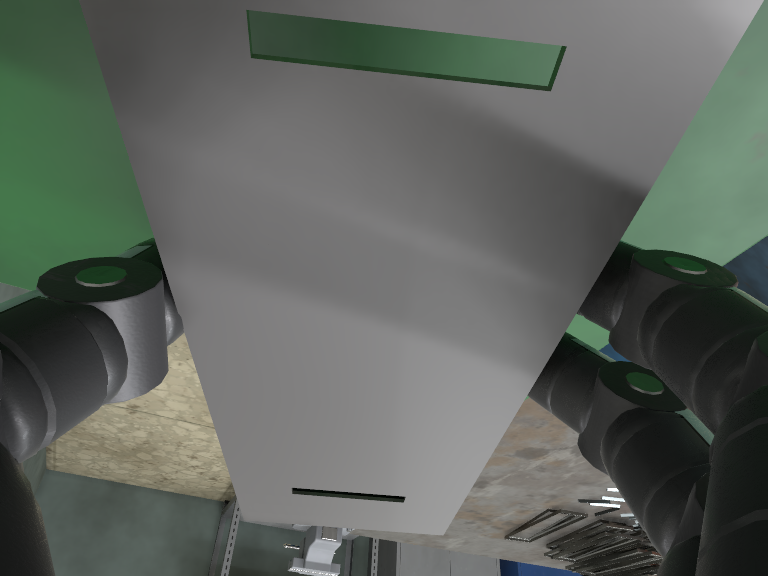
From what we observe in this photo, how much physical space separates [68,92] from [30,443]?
0.176 m

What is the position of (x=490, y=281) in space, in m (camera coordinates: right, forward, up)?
(0.022, 0.118, 0.001)

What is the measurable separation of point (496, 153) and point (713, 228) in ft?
0.714

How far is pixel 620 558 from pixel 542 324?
1771mm

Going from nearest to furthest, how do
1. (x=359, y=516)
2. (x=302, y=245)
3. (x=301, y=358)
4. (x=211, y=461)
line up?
(x=302, y=245) → (x=301, y=358) → (x=359, y=516) → (x=211, y=461)

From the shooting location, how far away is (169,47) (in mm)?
82

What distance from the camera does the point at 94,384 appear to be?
0.349 ft

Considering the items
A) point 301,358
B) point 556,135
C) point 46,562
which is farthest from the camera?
point 301,358

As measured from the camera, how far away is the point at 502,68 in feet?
0.680

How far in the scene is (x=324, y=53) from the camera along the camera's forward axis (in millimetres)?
206

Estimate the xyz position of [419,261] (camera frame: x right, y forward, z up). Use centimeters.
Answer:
(0.7, 11.4, 0.5)

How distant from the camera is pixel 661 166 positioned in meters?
0.094

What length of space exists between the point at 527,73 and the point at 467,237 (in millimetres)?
126

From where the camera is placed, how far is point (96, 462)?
3.226m

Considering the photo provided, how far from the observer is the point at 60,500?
3.291 metres

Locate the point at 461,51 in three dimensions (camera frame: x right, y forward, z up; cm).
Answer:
(2.8, 20.3, 8.4)

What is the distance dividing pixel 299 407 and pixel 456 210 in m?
0.088

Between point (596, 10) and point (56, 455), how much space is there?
373.1 cm

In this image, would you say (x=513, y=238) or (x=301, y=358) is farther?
(x=301, y=358)

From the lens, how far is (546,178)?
9.7 cm

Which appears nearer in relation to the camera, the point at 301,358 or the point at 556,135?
the point at 556,135

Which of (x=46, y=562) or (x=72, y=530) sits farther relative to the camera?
(x=72, y=530)

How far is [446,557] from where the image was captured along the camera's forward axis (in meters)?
3.615
